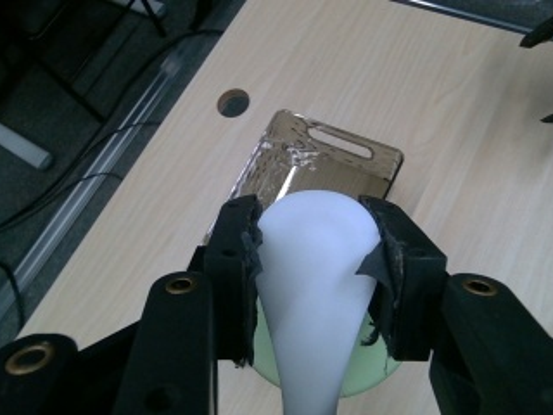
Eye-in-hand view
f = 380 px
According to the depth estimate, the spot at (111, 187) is 1.29 metres from the camera.
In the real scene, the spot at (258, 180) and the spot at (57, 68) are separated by 1.47 metres, point to point.
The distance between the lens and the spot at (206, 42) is 1.43 metres.
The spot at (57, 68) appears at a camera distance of 1.52 metres.
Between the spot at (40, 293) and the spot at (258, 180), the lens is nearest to the spot at (258, 180).
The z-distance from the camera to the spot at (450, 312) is 0.07 metres.
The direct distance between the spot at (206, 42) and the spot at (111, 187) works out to 0.65 metres.
